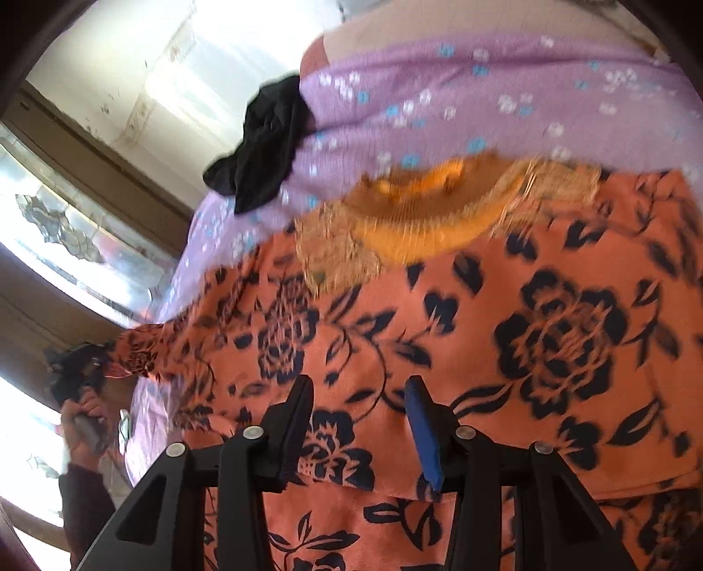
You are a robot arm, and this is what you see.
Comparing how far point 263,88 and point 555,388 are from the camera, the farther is point 263,88.
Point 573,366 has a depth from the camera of 3.7 inches.
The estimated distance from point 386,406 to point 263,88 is 26.6 inches.
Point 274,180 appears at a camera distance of 16.4 inches.
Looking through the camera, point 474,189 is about 6.8 inches away.
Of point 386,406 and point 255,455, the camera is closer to point 255,455.
